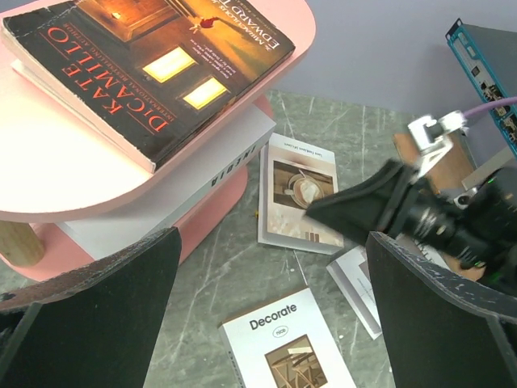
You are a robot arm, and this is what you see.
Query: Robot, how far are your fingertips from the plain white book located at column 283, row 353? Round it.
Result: 17 inches
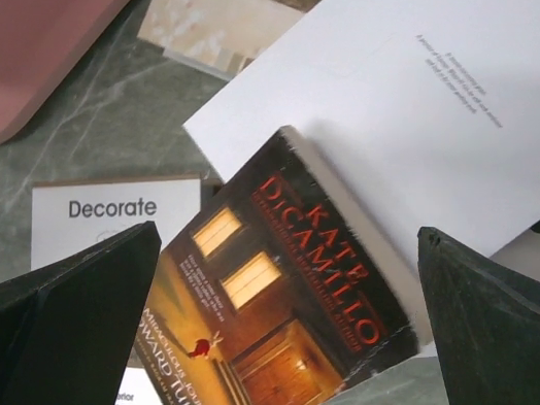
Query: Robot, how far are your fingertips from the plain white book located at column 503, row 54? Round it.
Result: 7 inches
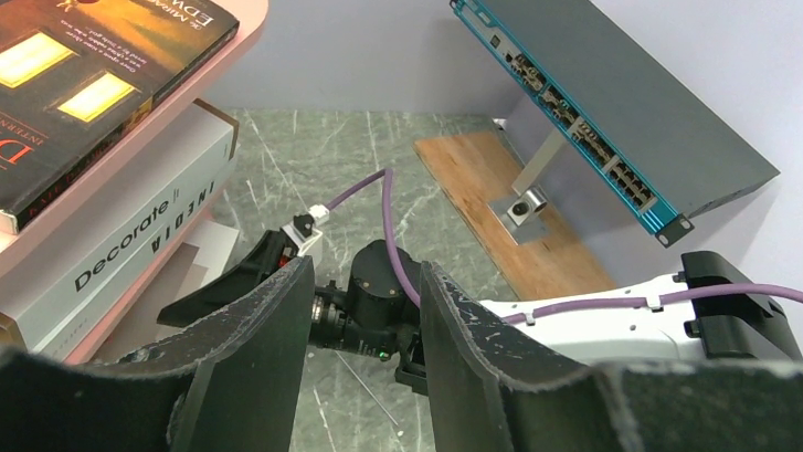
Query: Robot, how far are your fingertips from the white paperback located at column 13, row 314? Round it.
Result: 9 inches
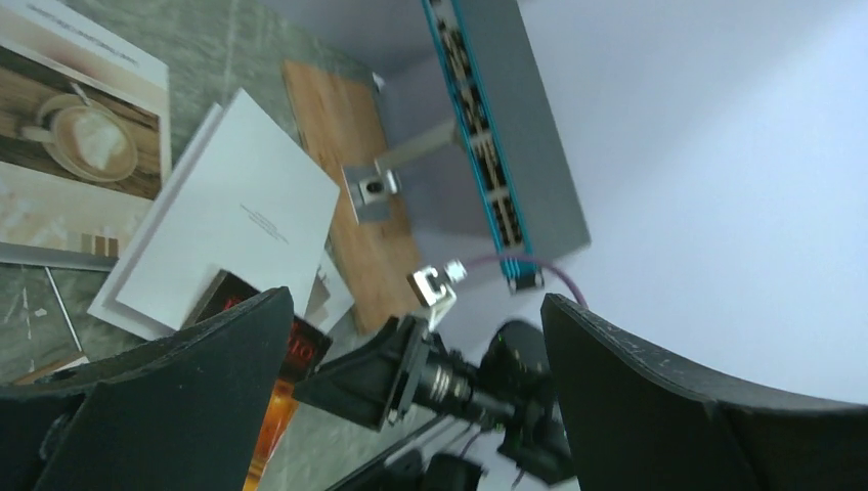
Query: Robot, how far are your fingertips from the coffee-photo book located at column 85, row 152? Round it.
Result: 14 inches
